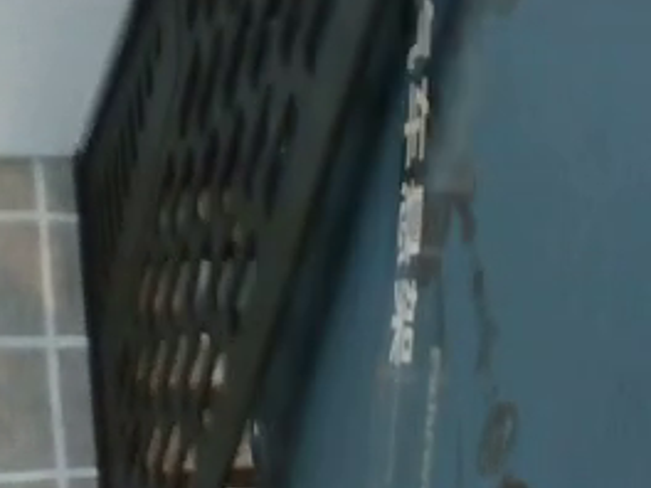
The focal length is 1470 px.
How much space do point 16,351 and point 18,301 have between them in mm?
16

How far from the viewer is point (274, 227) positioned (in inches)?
10.65

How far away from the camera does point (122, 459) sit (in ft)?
1.29

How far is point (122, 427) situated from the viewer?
1.296ft

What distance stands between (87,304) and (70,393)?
27 millimetres

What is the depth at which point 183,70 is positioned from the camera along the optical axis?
1.102 feet

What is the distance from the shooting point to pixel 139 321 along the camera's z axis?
14.73 inches

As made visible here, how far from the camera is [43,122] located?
0.45 meters

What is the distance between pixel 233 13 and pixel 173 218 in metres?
0.06

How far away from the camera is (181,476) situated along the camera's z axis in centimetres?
33.2

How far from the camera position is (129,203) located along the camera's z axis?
388 millimetres

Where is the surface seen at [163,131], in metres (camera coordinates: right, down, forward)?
(-0.039, -0.027, 0.353)

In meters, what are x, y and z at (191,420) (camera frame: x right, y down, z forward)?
(-0.030, 0.039, 0.324)

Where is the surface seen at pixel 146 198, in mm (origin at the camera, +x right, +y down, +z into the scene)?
(-45, -12, 369)

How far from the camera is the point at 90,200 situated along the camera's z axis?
44.2 cm
